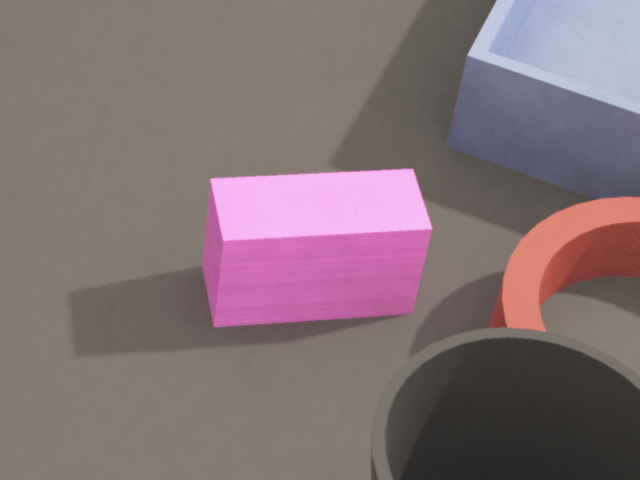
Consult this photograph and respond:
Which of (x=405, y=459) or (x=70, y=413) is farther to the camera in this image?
(x=70, y=413)

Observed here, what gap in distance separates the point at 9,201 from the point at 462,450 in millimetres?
176

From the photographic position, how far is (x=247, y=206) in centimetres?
46.4

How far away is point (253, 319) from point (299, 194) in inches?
1.57

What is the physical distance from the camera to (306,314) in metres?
0.483

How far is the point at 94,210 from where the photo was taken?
1.661 ft

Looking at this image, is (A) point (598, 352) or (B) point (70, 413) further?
(B) point (70, 413)

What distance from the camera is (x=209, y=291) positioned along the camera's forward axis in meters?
0.484

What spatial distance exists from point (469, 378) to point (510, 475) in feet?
0.118

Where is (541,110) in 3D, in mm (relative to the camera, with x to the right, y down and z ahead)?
(69, -41, 521)

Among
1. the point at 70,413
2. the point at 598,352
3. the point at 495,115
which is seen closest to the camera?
the point at 598,352

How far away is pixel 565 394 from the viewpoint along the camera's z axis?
1.279 ft

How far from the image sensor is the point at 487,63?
517mm

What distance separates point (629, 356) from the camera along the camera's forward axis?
1.609 ft

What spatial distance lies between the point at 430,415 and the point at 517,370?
0.075 feet

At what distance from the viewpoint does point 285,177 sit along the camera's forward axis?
0.474 m

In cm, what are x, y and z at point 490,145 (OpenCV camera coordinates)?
(5.5, -3.1, 53.8)
